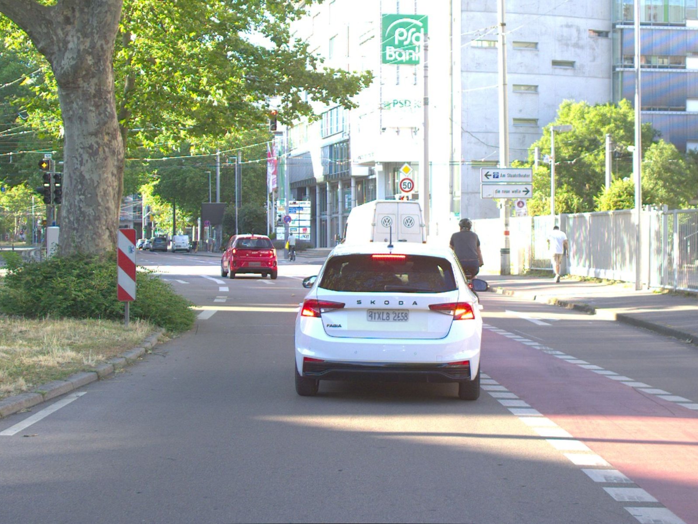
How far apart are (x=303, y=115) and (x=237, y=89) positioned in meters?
4.12

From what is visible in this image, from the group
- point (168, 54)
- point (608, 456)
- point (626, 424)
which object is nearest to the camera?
point (608, 456)

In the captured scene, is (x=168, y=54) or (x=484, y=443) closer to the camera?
(x=484, y=443)

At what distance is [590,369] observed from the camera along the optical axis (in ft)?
58.5

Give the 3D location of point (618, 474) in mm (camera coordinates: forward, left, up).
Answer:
(9683, -1743, -1361)

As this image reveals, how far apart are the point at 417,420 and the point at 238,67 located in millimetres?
18745

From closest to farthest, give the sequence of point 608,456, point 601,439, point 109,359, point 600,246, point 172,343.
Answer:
point 608,456, point 601,439, point 109,359, point 172,343, point 600,246

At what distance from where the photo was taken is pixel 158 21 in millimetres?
30793

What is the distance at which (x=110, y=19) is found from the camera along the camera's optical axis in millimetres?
23359

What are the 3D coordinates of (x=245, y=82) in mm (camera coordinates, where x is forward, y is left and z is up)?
(28691, 1979, 3428)

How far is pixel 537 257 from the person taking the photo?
52.5m

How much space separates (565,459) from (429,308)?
2.98 metres

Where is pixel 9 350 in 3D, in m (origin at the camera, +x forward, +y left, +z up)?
(16.41, 3.73, -0.96)

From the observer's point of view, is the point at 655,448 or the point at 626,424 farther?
the point at 626,424

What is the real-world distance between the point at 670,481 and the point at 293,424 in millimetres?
3585

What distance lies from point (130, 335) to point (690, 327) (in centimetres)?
967

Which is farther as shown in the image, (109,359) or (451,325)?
(109,359)

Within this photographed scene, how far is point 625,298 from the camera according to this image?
3347 centimetres

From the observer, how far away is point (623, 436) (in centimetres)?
1162

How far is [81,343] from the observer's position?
58.0ft

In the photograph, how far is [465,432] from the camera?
38.5 feet

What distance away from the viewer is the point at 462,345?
12.9 m

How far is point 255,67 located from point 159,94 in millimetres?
3573
